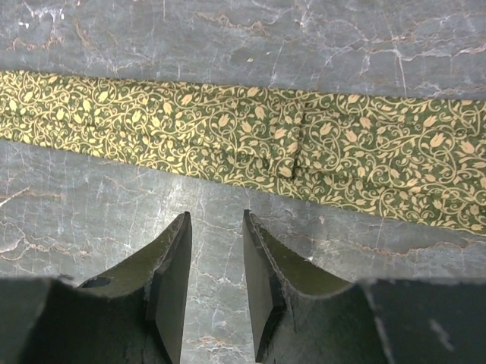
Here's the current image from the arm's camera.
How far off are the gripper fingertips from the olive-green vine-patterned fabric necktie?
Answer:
12.1 cm
